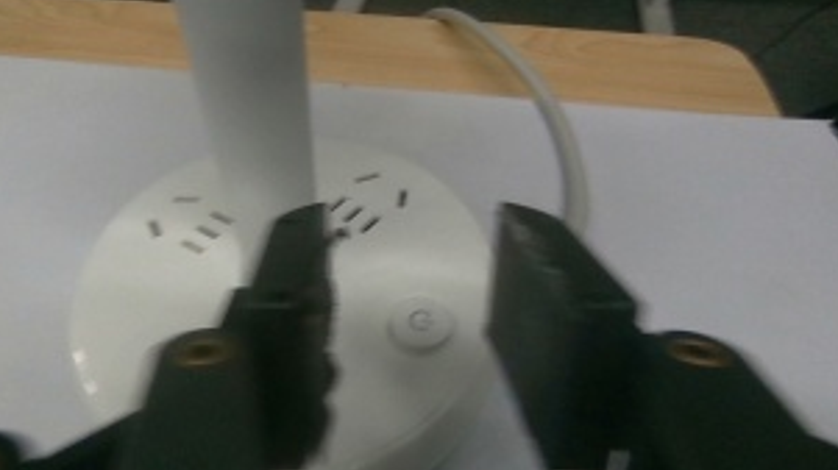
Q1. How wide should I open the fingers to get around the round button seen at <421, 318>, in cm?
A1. 1.6 cm.

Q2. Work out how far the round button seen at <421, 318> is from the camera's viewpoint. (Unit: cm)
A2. 15.5 cm.

